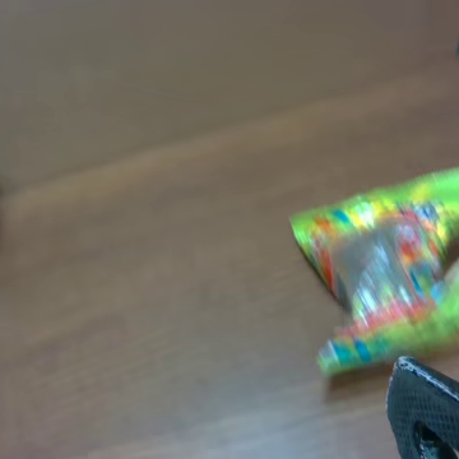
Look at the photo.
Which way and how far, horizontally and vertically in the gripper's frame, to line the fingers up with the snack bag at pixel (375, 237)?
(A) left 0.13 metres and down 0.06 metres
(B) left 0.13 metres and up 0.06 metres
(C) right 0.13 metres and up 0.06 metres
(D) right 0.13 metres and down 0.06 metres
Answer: D
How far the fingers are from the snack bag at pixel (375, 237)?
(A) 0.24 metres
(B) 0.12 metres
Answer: A
